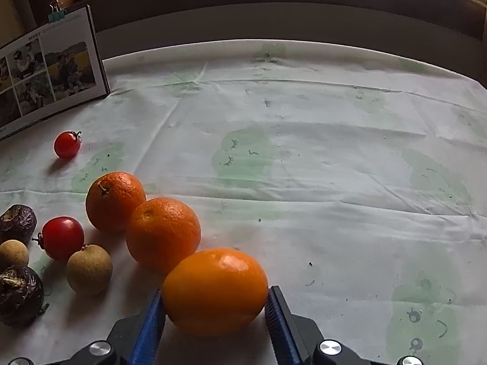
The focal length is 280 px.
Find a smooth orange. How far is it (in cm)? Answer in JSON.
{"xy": [216, 291], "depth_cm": 10.4}
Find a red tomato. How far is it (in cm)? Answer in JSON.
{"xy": [60, 237], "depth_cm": 15.4}
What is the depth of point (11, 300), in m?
0.13
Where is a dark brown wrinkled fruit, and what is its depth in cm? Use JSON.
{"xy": [17, 224], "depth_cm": 16.9}
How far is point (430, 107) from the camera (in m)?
0.22
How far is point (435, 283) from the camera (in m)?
0.12
